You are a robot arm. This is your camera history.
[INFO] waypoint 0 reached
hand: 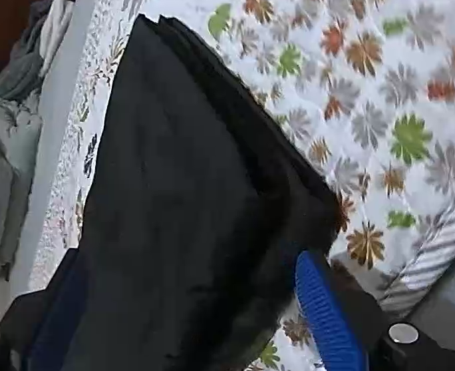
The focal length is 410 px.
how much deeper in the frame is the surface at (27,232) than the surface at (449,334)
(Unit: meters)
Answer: Around 1.189 meters
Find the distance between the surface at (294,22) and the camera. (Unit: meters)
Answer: Around 0.160 meters
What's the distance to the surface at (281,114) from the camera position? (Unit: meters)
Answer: Around 0.163 meters
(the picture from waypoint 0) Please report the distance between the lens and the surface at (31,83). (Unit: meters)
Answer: Around 1.467 meters
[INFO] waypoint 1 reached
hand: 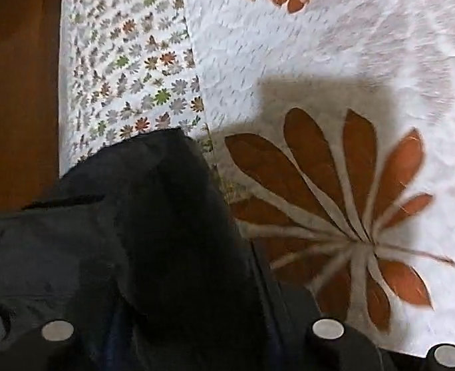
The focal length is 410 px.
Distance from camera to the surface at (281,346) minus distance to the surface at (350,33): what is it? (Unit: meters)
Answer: Around -0.194 meters
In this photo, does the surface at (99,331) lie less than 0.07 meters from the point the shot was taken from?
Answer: No
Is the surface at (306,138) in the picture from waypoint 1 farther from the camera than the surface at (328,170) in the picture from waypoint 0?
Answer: Yes
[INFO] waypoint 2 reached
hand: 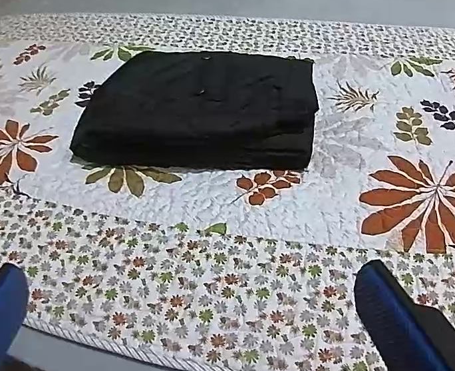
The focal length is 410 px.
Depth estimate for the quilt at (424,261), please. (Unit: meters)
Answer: Around 0.409 meters
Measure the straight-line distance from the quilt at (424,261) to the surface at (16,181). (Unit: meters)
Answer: Around 0.531 meters
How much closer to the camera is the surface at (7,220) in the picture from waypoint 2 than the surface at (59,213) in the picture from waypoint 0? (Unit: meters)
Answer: 0.336 meters
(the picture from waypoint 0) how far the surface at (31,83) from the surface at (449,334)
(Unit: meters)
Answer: Around 1.667 meters
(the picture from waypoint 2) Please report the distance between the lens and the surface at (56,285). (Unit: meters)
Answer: Around 0.409 meters
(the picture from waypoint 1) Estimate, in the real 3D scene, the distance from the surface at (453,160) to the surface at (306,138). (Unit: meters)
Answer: Around 0.106 meters
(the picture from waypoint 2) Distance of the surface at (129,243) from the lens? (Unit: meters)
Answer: Around 0.450 meters
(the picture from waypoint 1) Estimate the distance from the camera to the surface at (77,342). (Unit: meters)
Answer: Around 0.083 meters
